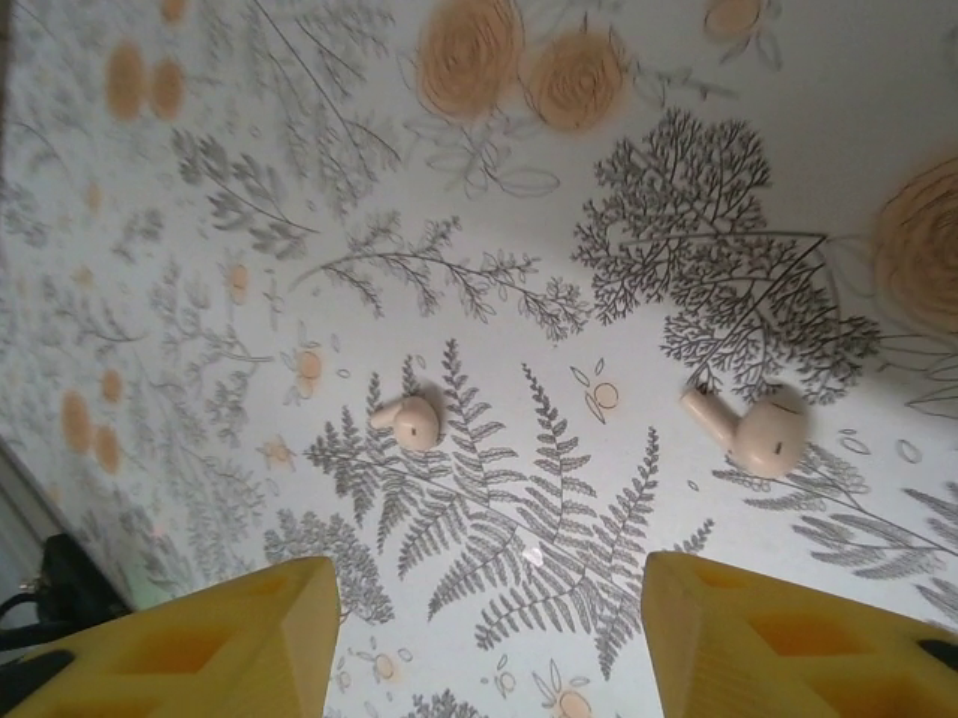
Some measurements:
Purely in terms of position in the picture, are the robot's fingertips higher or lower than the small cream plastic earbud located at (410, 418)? lower
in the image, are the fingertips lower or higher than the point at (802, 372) lower
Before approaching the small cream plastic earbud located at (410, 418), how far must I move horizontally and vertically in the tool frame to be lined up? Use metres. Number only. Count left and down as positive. [0.024, 0.028]
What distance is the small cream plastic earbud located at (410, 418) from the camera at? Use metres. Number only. 0.194
